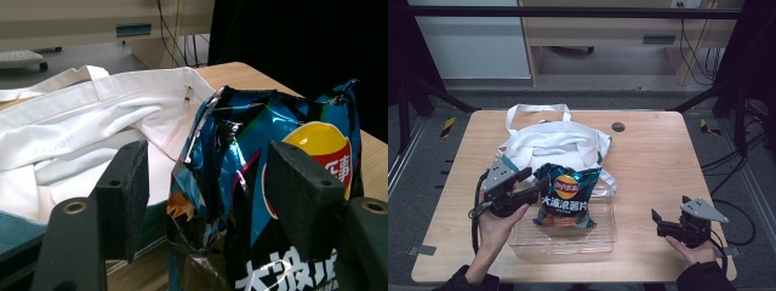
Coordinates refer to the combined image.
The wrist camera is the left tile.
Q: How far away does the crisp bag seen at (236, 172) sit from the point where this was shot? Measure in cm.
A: 12.3
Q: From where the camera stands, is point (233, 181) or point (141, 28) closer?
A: point (233, 181)
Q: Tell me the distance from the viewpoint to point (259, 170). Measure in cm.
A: 12.4
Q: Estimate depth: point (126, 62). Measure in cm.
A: 191.8
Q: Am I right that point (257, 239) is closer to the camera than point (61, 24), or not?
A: Yes
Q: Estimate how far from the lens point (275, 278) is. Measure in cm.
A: 11.7
